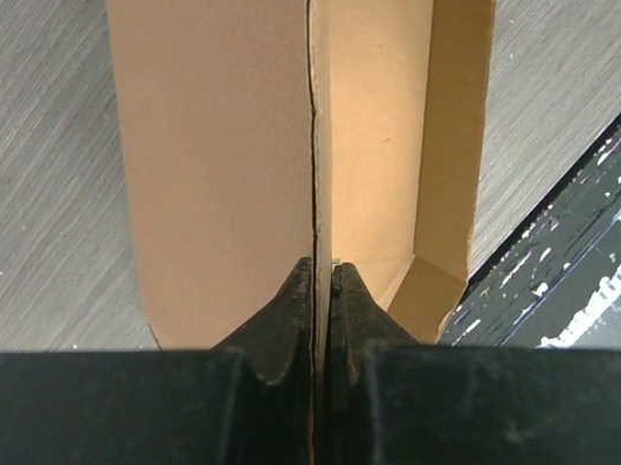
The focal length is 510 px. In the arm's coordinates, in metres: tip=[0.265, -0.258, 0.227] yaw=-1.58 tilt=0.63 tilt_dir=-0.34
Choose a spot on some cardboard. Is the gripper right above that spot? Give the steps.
Cardboard: pixel (373, 15)
Where the gripper would land: (257, 149)
Error right in the picture ≈ 0.078 m
Error up in the picture ≈ 0.088 m
Picture right, in the arm's axes = (cos(yaw), sin(yaw)) = (cos(-1.58), sin(-1.58)) = (-0.009, -1.000)
Picture up, in the arm's axes = (-sin(yaw), cos(yaw)) = (1.000, -0.009)
Move = error right · picture right + error up · picture up = 0.078 · (-0.009, -1.000) + 0.088 · (1.000, -0.009) = (0.087, -0.079) m
New position = tip + move = (0.265, -0.258) + (0.087, -0.079) = (0.352, -0.337) m
Distance to move = √(0.087² + (-0.079)²) = 0.118 m
Lined up (within 0.02 m)? 0.118 ≥ 0.02, so no
